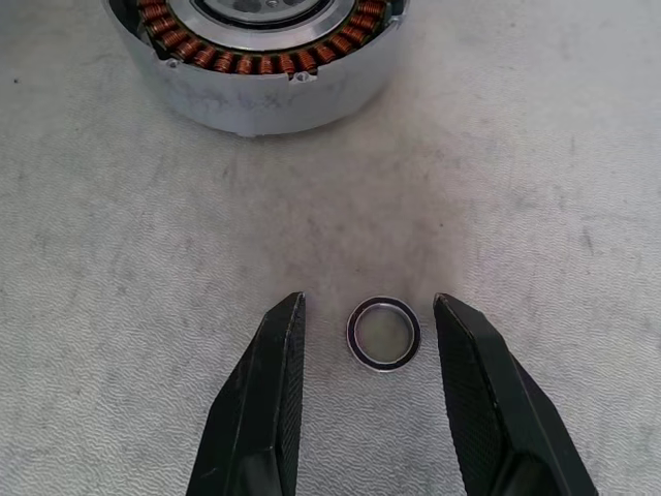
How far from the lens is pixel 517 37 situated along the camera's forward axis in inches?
5.94

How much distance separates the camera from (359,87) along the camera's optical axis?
11.9cm

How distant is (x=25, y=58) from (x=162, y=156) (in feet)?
0.212

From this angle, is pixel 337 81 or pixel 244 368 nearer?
pixel 244 368

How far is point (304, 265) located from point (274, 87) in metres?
0.048

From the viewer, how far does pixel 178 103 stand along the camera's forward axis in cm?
11.8

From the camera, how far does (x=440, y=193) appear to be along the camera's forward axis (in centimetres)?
12.6

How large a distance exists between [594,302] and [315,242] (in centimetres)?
8.1

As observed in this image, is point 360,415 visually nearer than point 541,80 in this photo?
Yes

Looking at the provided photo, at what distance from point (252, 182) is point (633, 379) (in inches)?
4.70

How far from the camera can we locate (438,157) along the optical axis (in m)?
0.130

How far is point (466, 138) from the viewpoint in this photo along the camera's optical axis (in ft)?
0.437

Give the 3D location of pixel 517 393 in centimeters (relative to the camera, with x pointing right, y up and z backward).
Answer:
(3.2, -2.4, -6.6)

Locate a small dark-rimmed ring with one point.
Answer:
[383, 332]

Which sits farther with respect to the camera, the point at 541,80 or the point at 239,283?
the point at 541,80

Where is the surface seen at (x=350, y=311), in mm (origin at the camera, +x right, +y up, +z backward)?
(7, -17, -112)

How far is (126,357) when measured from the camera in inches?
4.13

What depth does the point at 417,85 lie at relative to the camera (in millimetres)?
139
